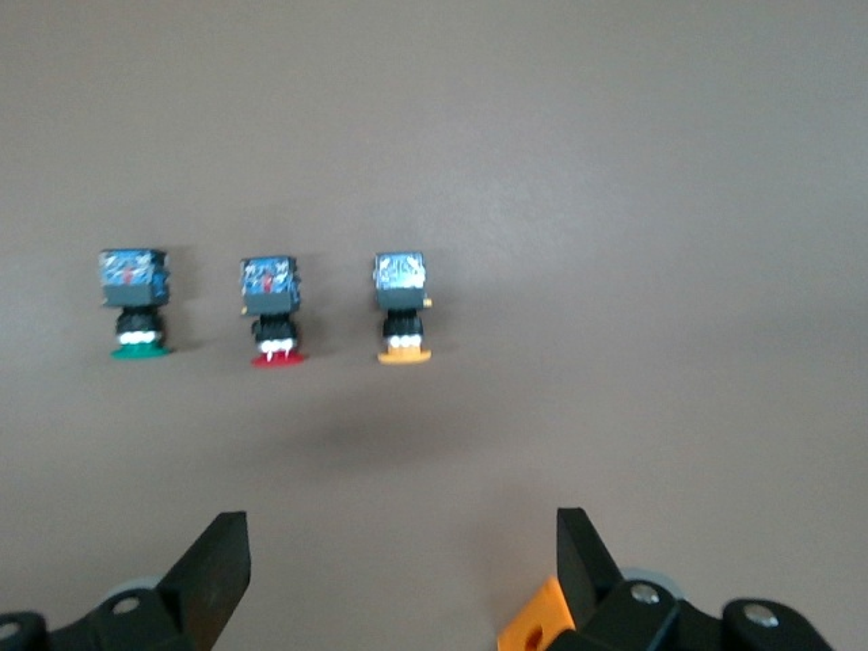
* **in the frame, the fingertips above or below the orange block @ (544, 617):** Above
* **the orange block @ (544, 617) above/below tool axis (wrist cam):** 18.8 cm down
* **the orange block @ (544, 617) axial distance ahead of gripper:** 21.3 cm
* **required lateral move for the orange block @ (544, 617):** Right
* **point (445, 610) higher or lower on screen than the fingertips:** Lower
